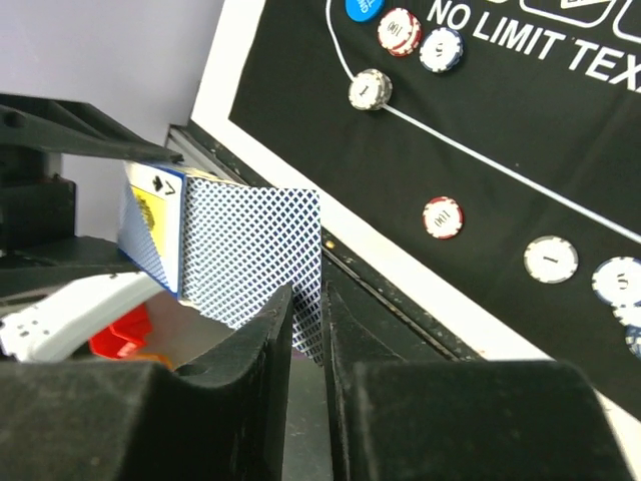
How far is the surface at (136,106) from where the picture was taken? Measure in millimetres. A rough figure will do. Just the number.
637
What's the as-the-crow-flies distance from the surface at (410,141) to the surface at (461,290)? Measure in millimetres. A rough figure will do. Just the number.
163
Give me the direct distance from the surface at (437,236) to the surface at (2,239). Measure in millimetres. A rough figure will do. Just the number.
348
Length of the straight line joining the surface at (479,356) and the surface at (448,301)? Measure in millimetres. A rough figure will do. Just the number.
61
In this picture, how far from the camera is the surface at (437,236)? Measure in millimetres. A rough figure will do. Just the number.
400
